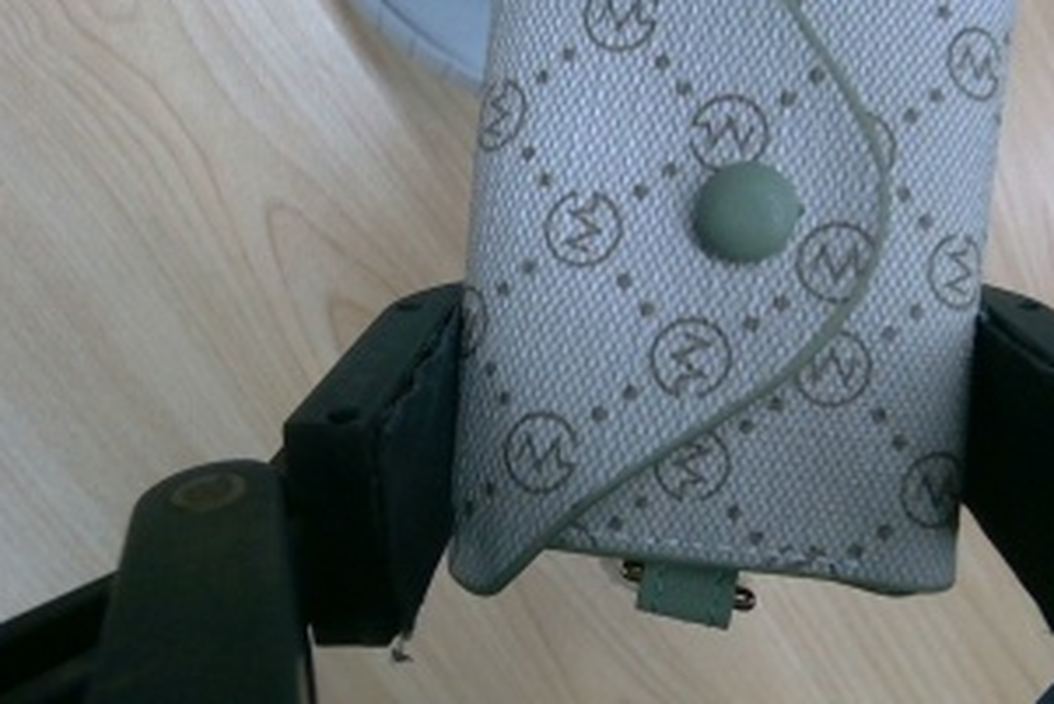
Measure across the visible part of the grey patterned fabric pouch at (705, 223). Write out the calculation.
Physical size ≈ 5.5 cm
Edge pixels: (473, 204), (983, 247)
Apparent size = √((983 − 473)² + (247 − 204)²) = 512 px
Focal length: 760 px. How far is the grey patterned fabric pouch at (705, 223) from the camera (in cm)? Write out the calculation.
Depth = focal length × physical size ÷ apparent size = 760 × 5.5 ÷ 512 = 8.2 cm
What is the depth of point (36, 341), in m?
0.17
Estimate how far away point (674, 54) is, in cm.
8.0
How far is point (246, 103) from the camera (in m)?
0.19
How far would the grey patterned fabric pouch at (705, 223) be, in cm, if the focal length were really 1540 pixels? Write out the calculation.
Depth = focal length × physical size ÷ apparent size = 1540 × 5.5 ÷ 512 = 16.5 cm
